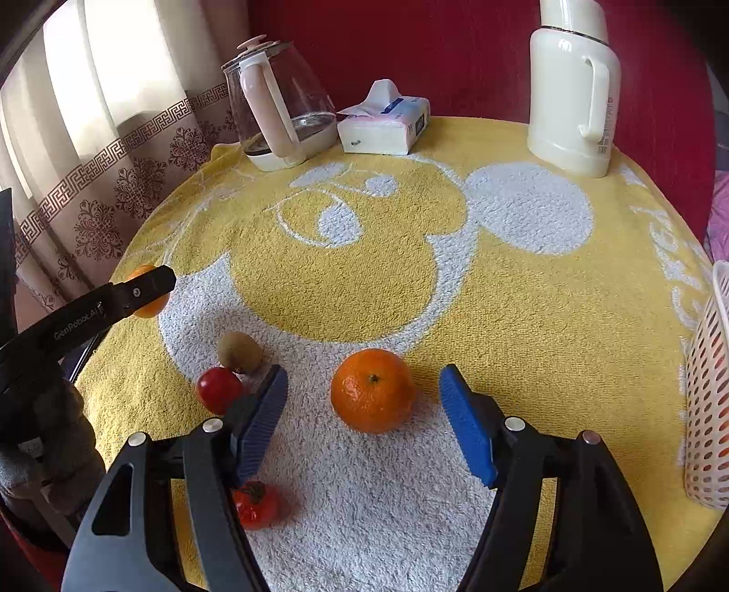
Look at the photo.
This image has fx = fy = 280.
Question: What's the depth of pixel <546, 412> in this frame? Measure in mm. Digits only.
Answer: 113

Question: At what distance from the camera does pixel <519, 257> appear? Measure in mm. Digits only.
Answer: 178

Question: Checking: how far is pixel <199, 192> from pixel <519, 257>? Measure in mm. Digits only.
Answer: 451

